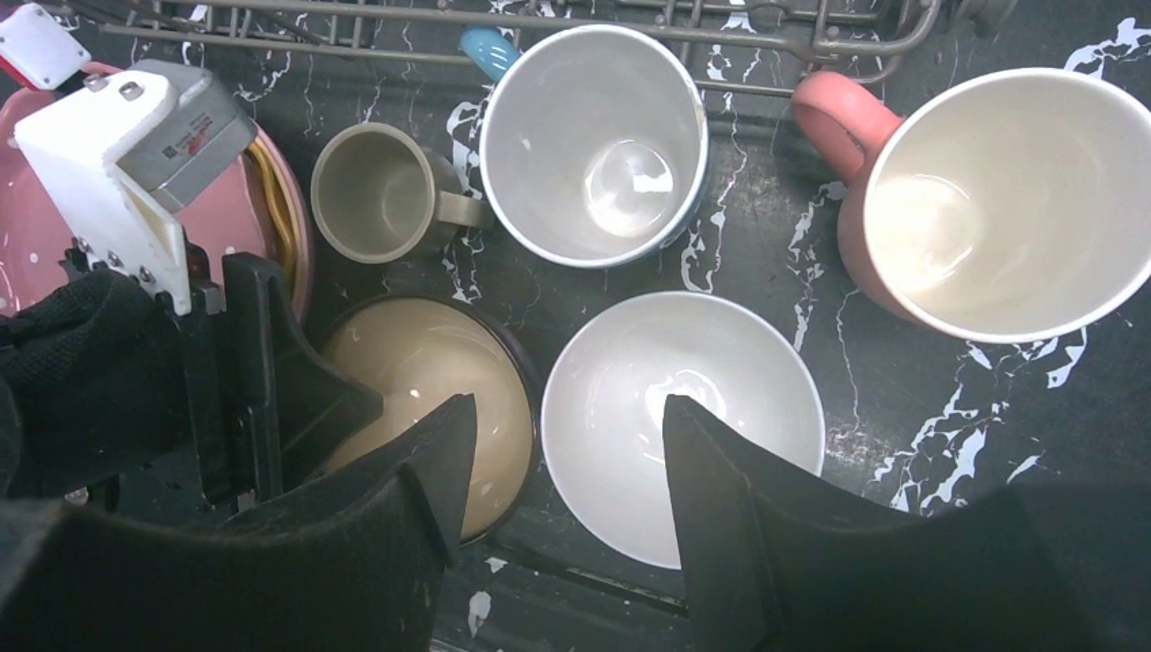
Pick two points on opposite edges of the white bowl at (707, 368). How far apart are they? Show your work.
Actual size ~ 11.5 cm
Edges: (559, 493), (787, 343)
Size in pixels = sqrt((787 - 559)**2 + (493 - 343)**2) = 273 px
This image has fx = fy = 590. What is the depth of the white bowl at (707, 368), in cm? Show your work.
Depth = focal length * actual size / size in pixels = 590 * 11.5 / 273 = 24.9 cm
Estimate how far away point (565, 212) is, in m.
0.276
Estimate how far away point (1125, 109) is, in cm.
16.7
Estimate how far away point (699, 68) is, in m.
0.290
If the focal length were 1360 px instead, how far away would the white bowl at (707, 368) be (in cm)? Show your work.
Depth = focal length * actual size / size in pixels = 1360 * 11.5 / 273 = 57.3 cm
